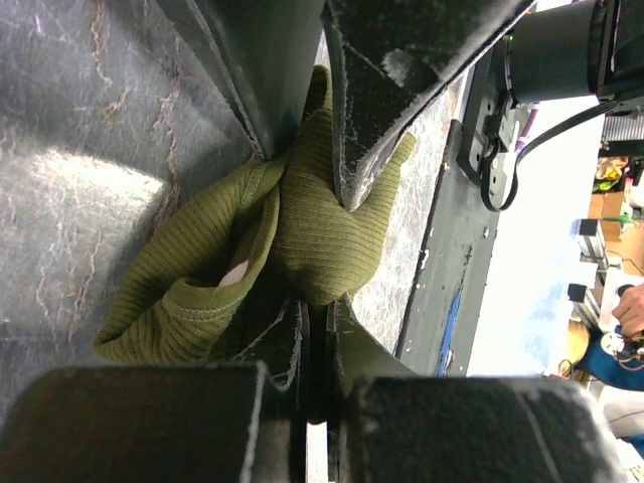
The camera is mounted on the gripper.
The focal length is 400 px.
Q1. What's the z-distance of the surface at 302,56 from the camera?
A1. 11.2 cm

Q2. How much is the distance from the surface at 235,58 to the surface at 452,285?
A2. 24.2 cm

Q3. What's the spatial distance between the surface at 6,207 and the surface at 61,34?
A3. 4.5 cm

Q4. Estimate the distance that separates the surface at 47,121 and the surface at 331,47.
A4. 7.8 cm

Q5. Which is the more faraway one, the surface at 61,34 or the surface at 331,47?
A5. the surface at 61,34

Q6. Camera-to-surface at 6,207 range?
A6. 9.3 cm

Q7. Are the camera and the surface at 47,121 more than 19 cm apart? Return a boolean.
A7. false

